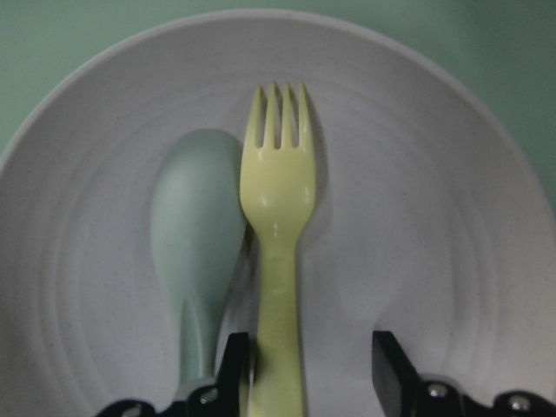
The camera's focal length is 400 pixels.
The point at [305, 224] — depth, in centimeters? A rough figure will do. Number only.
14
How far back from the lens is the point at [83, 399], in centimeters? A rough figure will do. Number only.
16
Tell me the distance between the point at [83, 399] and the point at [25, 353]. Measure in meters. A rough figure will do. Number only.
0.03
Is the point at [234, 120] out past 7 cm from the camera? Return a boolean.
True
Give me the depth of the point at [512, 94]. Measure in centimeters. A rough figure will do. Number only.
15
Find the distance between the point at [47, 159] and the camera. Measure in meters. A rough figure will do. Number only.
0.14
